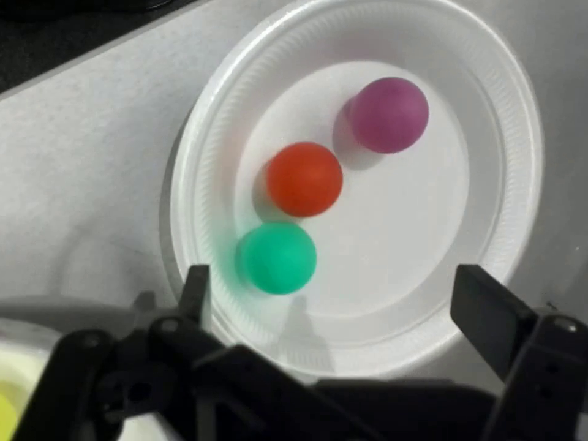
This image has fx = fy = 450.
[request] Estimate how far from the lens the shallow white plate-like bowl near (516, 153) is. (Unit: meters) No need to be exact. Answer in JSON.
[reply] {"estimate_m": 0.26}
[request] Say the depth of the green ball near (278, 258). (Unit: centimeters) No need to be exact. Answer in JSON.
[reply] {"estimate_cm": 22}
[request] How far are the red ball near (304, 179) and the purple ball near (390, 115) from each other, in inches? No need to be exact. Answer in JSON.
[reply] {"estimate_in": 2}
